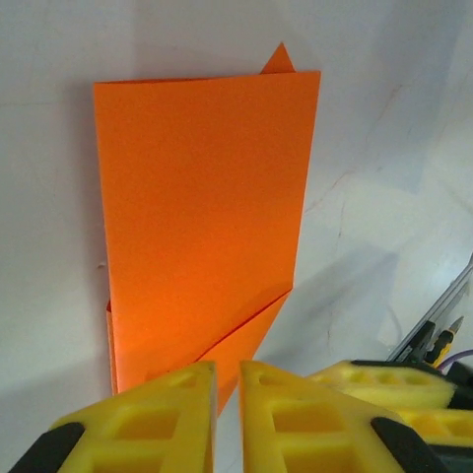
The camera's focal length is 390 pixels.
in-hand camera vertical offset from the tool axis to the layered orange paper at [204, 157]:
Up by 4 centimeters.
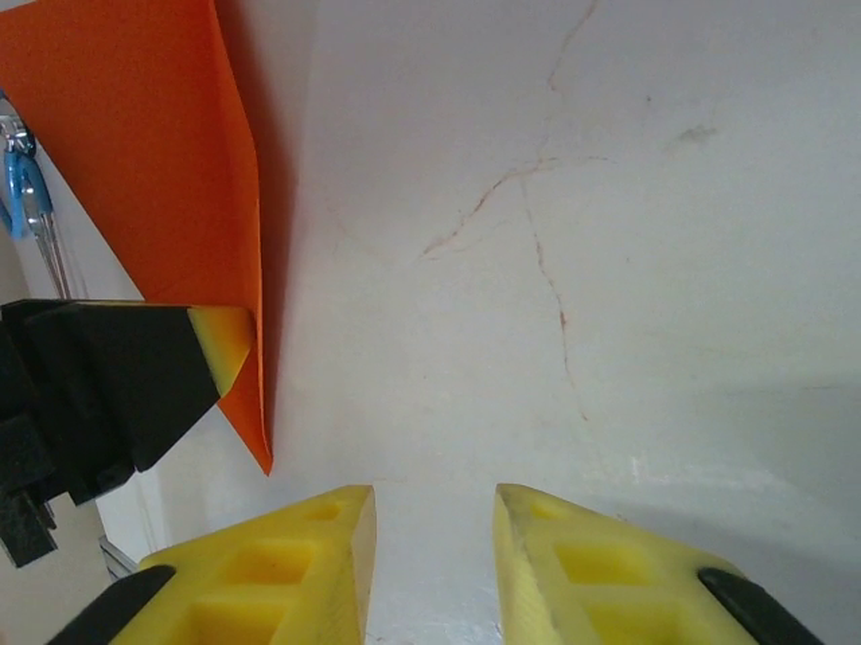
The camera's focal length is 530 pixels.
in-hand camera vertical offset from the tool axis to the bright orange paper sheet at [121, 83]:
Up by 6 centimeters.
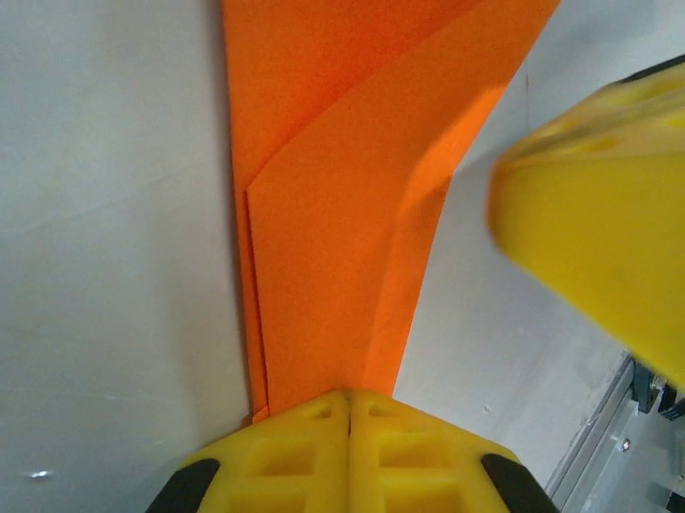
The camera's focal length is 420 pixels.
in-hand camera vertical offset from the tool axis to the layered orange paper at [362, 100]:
Up by 6 centimeters.
